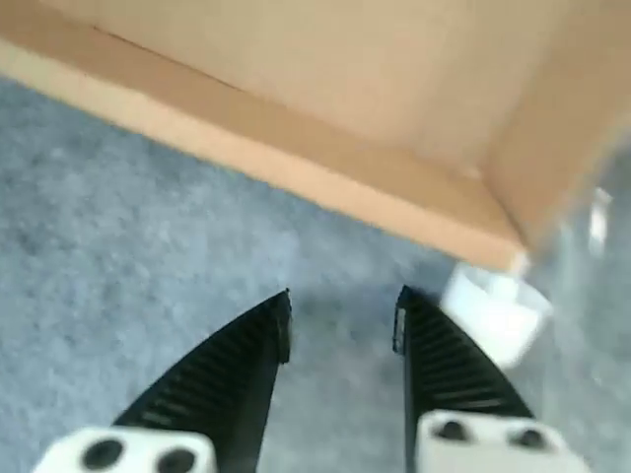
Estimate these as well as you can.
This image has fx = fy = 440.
### farther from camera: the point at (113, 184) than the box near (297, 129)?
yes

### How far is the point at (165, 172) from where the picture was taken? Tell me briefly.
It's about 5 in away.

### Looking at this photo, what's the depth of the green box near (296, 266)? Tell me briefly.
This photo doesn't show any green box.

### How far off is the point at (22, 198) from whoever took this picture? Tell me briefly.
The point at (22, 198) sits about 5 in away.

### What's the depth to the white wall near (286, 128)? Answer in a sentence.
This image doesn't seem to have a white wall in it.

